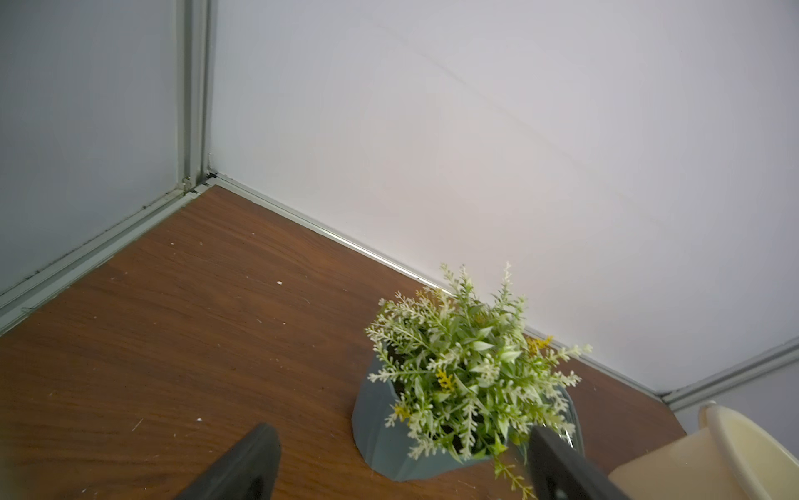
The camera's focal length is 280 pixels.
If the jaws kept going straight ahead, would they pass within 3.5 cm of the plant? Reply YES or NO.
NO
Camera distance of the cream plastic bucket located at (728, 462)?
The camera is 24.9 cm from the cream plastic bucket.
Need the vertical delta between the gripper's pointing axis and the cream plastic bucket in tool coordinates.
Go 16.9 cm down.
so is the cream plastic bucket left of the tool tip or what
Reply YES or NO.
NO
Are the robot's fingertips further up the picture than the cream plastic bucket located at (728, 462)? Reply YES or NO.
YES.
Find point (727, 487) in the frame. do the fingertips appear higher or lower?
The fingertips are higher in the frame.
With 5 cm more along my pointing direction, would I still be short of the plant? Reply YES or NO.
YES
